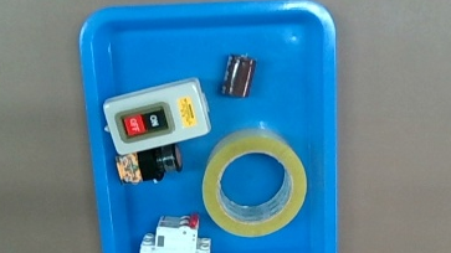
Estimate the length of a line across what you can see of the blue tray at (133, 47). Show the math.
Real span ≈ 26.2 cm
Opposite edges: (92, 158), (335, 146)
Span in the image = √((335 - 92)² + (158 - 146)²) = 243 px
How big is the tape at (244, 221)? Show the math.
Real span ≈ 11.6 cm
Opposite edges: (254, 129), (254, 236)
Span in the image = 236 - 129 = 107 px
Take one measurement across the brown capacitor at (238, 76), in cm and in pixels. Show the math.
Real span ≈ 4.3 cm
Opposite edges: (234, 96), (243, 56)
Span in the image = √((243 - 234)² + (96 - 56)²) = 41 px
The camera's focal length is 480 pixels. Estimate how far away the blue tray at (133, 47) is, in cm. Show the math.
Distance from the camera = focal length × real span / span in the image = 480 × 26.2 / 243 = 51.8 cm
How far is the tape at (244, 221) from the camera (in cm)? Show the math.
Distance from the camera = focal length × real span / span in the image = 480 × 11.6 / 107 = 52.0 cm
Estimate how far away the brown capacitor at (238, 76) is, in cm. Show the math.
Distance from the camera = focal length × real span / span in the image = 480 × 4.3 / 41 = 50.3 cm
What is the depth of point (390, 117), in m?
0.55
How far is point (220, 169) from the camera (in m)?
0.50
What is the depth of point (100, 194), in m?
0.52
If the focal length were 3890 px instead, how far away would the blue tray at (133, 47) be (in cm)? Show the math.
Distance from the camera = focal length × real span / span in the image = 3890 × 26.2 / 243 = 419.4 cm
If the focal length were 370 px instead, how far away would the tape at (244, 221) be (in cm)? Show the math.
Distance from the camera = focal length × real span / span in the image = 370 × 11.6 / 107 = 40.1 cm
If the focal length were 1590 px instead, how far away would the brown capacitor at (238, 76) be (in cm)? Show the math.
Distance from the camera = focal length × real span / span in the image = 1590 × 4.3 / 41 = 166.8 cm
